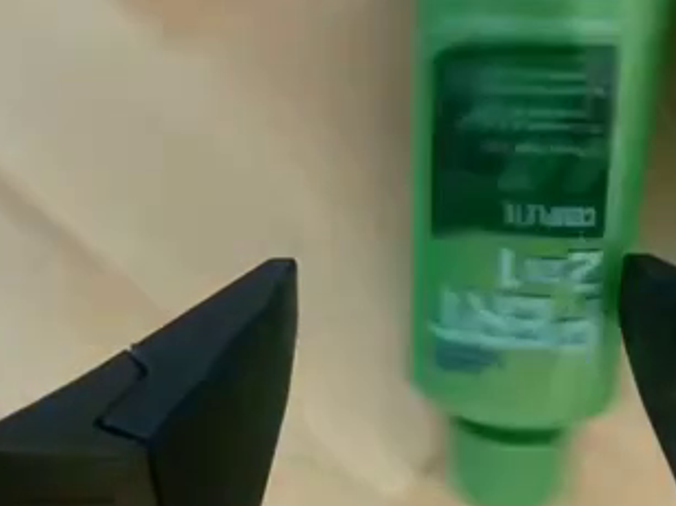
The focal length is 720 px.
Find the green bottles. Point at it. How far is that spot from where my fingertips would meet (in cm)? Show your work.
Where the fingertips would meet: at (475, 300), depth ~ 10.9 cm
Green bottles: at (525, 201), depth ~ 10.4 cm
Forward = object depth - fingertip depth = 10.4 - 10.9 = -0.5 cm
Right of the fingertips ~ 0.7 cm
Down from the fingertips ~ -1.5 cm
Distance = sqrt(forward**2 + right**2 + down**2) = sqrt((-0.5)**2 + 0.7**2 + (-1.5)**2) = 1.7 cm
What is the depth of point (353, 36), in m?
0.128
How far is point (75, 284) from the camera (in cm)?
14.5
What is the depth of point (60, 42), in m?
0.133
